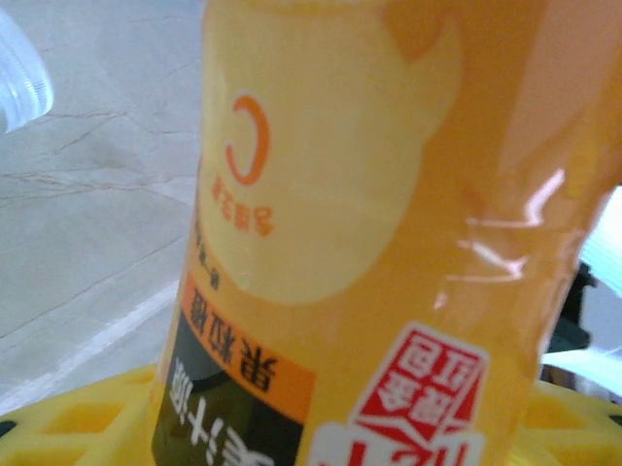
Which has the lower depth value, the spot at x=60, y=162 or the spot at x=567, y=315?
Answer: the spot at x=60, y=162
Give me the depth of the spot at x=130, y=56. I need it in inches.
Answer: 7.4 in
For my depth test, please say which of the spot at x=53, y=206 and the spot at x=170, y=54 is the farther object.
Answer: the spot at x=170, y=54
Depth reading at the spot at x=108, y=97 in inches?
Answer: 7.1 in
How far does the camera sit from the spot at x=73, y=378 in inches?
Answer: 6.8 in
